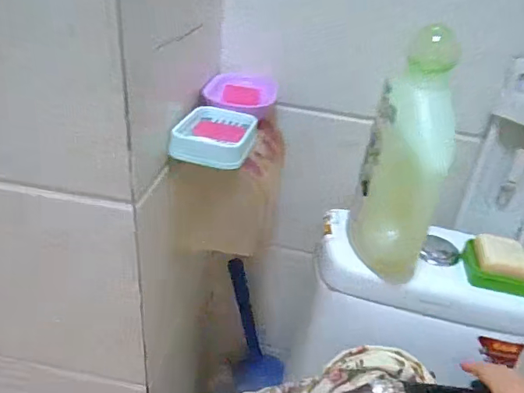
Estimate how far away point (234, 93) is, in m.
0.638
